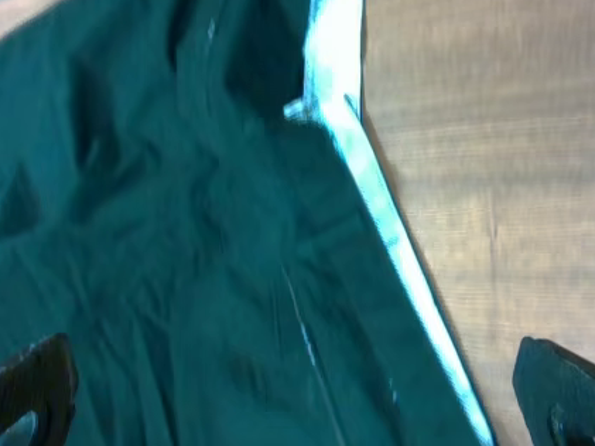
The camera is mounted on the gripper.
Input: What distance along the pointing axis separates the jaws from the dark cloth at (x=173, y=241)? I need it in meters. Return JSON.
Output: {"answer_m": 0.256}
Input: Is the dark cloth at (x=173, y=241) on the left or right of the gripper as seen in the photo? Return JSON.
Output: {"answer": "left"}
